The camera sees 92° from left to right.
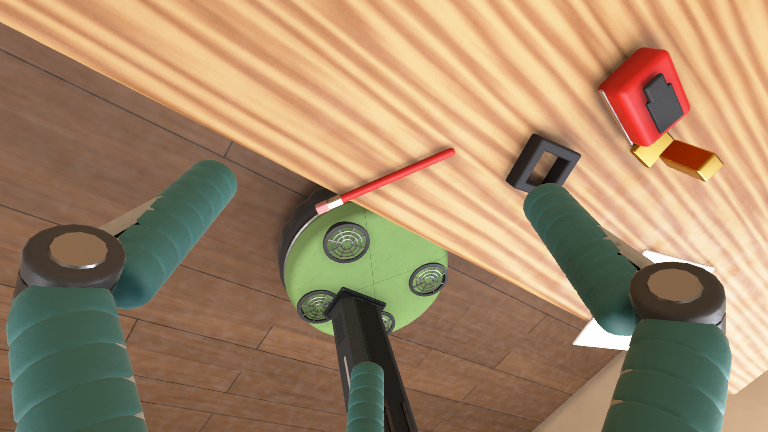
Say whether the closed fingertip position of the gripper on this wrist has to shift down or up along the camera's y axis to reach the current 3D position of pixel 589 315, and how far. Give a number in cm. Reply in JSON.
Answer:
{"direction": "down", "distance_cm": 14.8}

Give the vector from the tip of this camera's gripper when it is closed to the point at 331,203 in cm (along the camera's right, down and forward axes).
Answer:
(-5.2, -2.9, 26.0)

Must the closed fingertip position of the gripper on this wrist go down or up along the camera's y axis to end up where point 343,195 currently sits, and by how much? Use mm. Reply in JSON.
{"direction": "up", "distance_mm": 38}

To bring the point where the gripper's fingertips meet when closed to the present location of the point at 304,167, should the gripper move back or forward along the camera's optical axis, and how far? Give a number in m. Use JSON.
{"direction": "forward", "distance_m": 0.244}

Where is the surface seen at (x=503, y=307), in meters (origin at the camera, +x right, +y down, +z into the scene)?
(0.566, 0.433, 1.755)

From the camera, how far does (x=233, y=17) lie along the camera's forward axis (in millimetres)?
298

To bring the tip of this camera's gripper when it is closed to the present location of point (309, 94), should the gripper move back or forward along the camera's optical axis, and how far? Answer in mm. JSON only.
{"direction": "forward", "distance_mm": 211}

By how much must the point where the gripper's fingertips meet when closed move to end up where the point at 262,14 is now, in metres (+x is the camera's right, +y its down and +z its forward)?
(-0.096, -0.180, 0.172)

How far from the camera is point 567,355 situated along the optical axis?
208.8 cm

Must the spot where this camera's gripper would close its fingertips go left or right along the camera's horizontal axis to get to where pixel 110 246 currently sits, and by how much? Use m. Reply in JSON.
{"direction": "left", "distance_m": 0.047}

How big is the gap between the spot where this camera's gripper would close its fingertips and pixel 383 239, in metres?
0.98

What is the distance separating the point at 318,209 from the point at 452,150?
6.09 inches

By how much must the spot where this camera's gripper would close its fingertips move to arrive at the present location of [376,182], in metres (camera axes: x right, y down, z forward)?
(-0.005, -0.052, 0.262)

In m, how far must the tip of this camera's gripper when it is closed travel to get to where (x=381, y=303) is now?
1.12

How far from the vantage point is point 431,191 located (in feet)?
1.38

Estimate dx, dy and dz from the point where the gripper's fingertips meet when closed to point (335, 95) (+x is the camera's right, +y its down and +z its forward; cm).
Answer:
(-4.3, -12.9, 21.7)

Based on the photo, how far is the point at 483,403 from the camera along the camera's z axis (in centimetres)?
212.7

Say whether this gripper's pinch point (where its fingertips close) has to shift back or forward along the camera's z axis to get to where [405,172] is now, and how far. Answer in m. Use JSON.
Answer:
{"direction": "forward", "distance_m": 0.263}
